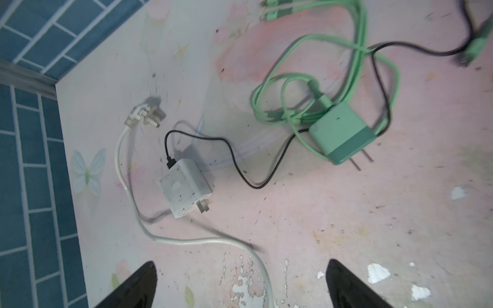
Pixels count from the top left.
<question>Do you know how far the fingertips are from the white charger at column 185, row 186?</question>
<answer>0.153 m</answer>
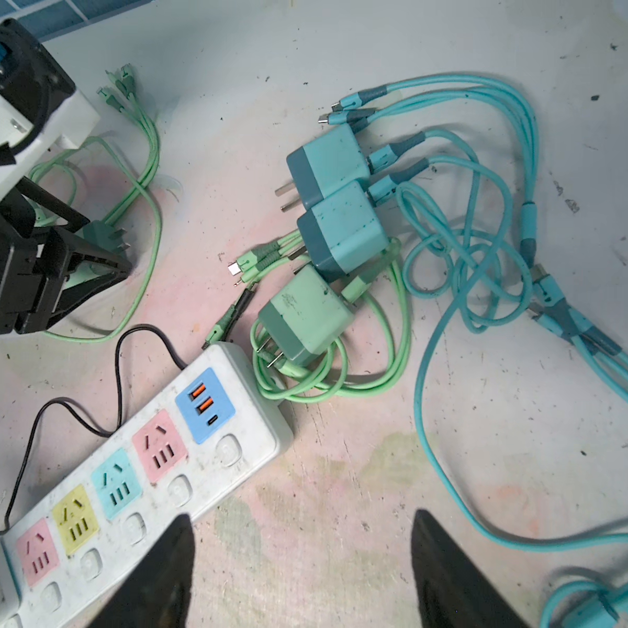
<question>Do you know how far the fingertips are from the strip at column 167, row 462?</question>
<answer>0.161 m</answer>
